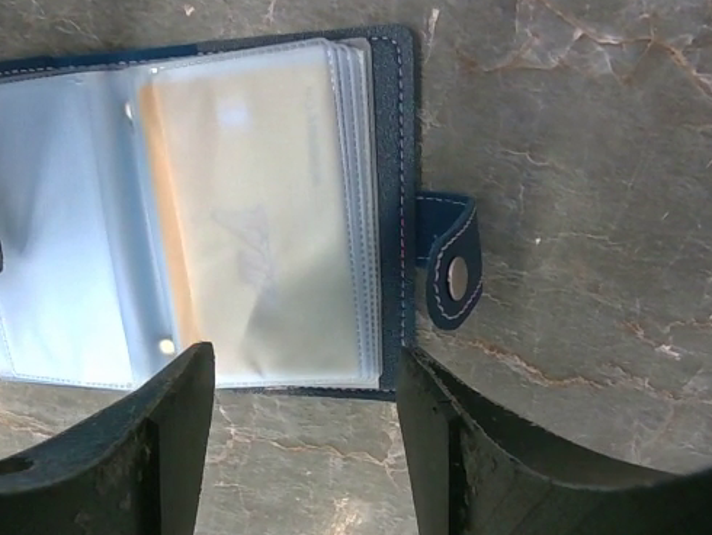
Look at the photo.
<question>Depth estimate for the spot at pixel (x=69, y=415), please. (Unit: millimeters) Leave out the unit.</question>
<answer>196</answer>
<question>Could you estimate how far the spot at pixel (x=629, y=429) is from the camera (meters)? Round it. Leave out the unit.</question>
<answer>0.17</answer>
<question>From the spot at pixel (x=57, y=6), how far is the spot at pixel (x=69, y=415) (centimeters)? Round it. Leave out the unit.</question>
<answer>14</answer>
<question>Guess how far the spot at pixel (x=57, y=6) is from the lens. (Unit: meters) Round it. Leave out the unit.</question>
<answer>0.16</answer>
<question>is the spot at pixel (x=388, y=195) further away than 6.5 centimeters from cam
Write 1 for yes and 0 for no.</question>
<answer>1</answer>
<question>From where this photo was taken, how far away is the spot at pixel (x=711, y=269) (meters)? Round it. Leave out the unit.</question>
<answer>0.15</answer>
